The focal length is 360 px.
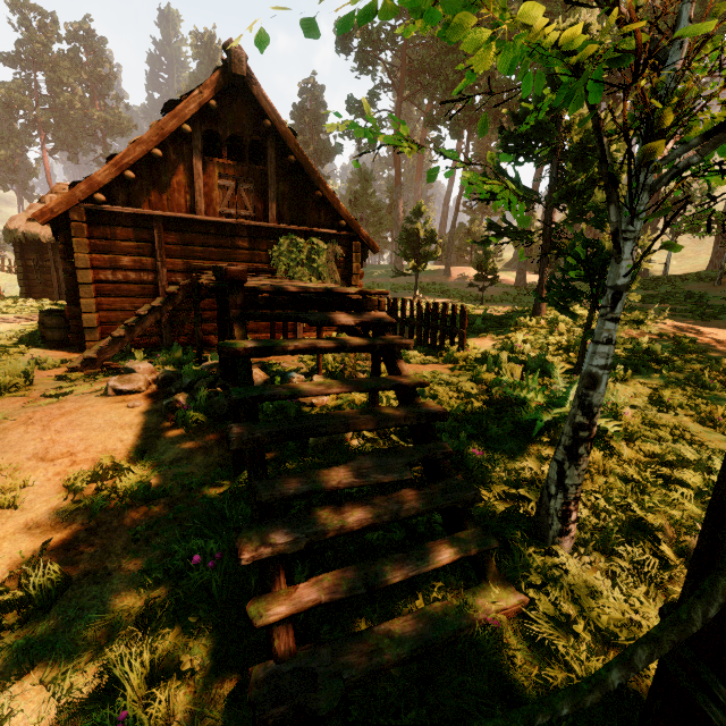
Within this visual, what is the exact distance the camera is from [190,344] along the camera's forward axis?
429 inches

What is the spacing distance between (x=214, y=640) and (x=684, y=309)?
22022 mm

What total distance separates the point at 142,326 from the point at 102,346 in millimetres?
1372

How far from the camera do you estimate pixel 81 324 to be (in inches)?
376

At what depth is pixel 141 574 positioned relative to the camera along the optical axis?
8.67 feet

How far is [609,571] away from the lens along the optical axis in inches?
103

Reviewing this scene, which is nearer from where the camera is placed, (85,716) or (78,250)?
(85,716)

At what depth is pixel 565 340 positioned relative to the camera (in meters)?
9.56

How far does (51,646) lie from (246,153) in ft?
38.3

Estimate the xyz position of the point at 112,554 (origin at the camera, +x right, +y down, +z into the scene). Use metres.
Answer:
(-1.97, 1.51, 2.87)

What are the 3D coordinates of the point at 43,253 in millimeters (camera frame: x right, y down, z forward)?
(-17772, -6093, 20203)

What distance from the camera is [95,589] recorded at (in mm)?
2578

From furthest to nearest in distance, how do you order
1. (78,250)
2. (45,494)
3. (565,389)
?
(78,250) > (565,389) > (45,494)

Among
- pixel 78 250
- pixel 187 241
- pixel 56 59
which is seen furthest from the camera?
pixel 56 59

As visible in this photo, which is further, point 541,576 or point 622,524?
point 622,524

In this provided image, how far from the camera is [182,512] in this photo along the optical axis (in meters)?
3.28

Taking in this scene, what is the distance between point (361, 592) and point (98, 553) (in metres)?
2.22

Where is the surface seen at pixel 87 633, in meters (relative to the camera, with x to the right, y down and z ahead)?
(-1.73, 1.70, 2.28)

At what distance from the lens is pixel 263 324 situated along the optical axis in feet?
38.8

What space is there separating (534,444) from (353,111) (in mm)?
42020

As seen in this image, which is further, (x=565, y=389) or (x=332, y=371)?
(x=332, y=371)

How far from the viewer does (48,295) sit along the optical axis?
68.1ft

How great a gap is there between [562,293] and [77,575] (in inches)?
309
